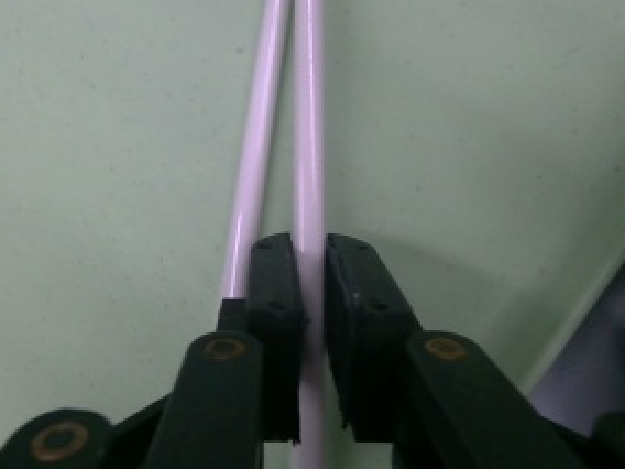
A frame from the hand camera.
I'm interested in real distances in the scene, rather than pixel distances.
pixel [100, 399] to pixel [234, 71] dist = 8.6 cm
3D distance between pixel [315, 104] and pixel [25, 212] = 7.7 cm
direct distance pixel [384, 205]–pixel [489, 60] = 3.8 cm
